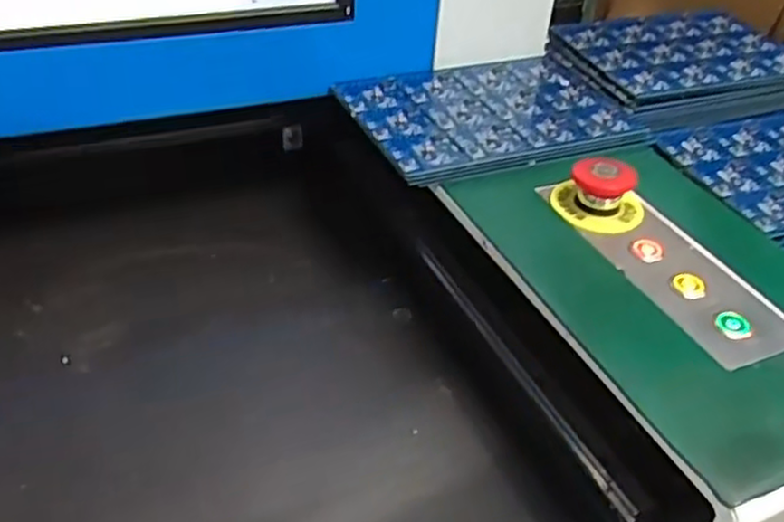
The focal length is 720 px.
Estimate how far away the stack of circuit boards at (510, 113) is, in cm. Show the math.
Edges: (331, 89), (650, 135)
True size ≈ 23.5 cm
Size in the image = sqrt((650 - 331)^2 + (135 - 89)^2) = 322 px
Distance from the camera = focal length * true size / size in the image = 720 * 23.5 / 322 = 52.5 cm
